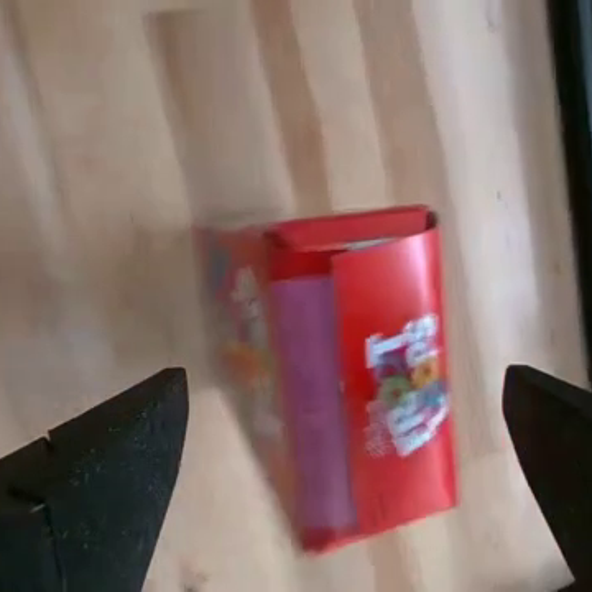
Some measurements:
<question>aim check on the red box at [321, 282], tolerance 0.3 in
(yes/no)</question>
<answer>no</answer>
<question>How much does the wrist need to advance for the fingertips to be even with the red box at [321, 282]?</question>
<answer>That'd be 0.5 in.</answer>
